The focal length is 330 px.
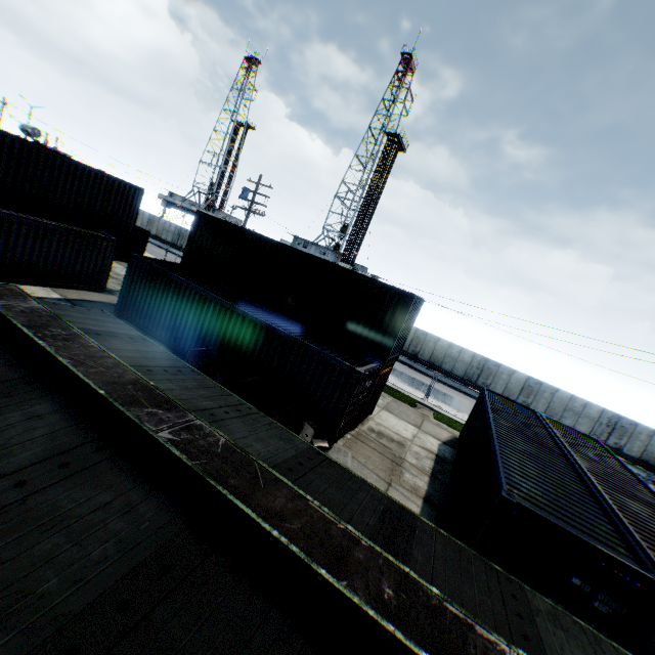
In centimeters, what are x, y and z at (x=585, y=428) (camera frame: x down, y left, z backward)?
(883, -2262, -2867)

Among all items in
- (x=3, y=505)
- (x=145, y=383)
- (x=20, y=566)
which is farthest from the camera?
(x=145, y=383)

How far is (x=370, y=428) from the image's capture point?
14289mm

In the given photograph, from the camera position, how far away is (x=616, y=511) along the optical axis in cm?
756

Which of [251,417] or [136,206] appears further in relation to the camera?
[136,206]

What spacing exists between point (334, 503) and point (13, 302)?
4524mm

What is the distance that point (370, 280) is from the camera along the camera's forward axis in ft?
43.9

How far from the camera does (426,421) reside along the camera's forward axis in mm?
17984

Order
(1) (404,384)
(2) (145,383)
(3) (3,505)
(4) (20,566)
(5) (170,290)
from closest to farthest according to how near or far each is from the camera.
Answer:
(4) (20,566) < (3) (3,505) < (2) (145,383) < (5) (170,290) < (1) (404,384)

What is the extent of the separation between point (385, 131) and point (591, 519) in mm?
47667

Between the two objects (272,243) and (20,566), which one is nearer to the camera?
(20,566)

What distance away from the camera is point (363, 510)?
10.7 feet

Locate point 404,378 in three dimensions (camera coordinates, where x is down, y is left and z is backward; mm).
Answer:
(4131, -6300, -26703)

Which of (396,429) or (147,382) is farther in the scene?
(396,429)

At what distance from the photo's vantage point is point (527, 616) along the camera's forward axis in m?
2.79

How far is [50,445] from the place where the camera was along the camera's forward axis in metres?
2.53

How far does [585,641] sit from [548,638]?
53 centimetres

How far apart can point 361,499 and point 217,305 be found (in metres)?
11.2

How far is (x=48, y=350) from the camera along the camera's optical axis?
3.35m

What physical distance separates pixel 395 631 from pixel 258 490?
126 cm

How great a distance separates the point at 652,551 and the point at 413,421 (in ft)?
35.5

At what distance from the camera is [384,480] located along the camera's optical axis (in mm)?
10758

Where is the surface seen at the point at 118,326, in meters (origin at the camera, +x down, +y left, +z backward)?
(-0.01, 3.41, -5.34)
